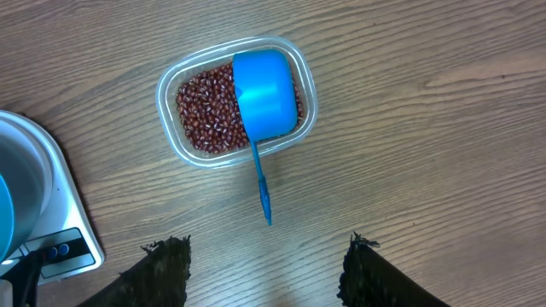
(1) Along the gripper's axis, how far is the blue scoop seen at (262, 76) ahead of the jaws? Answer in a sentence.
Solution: The axial distance from the jaws to the blue scoop seen at (262, 76) is 15.6 centimetres.
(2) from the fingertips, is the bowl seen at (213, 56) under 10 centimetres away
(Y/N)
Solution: N.
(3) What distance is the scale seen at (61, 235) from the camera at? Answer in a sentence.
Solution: The range from the camera to the scale seen at (61, 235) is 33.6 centimetres.
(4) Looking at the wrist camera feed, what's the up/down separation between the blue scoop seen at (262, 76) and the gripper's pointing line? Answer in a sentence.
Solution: In the tool frame, the blue scoop seen at (262, 76)'s up/down displacement from the approach line is 3.4 centimetres up.
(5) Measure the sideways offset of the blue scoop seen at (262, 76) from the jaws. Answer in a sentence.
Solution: To be in line with the blue scoop seen at (262, 76), the fingertips should slide 0.8 centimetres to the left.
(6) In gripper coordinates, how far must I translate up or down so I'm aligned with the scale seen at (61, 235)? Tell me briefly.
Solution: Move the gripper 16.2 centimetres down.
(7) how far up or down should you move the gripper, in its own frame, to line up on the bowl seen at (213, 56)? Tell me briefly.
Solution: Go 4.3 centimetres up.
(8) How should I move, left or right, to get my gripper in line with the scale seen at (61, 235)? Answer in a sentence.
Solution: Relative to the gripper, the scale seen at (61, 235) is on the left.
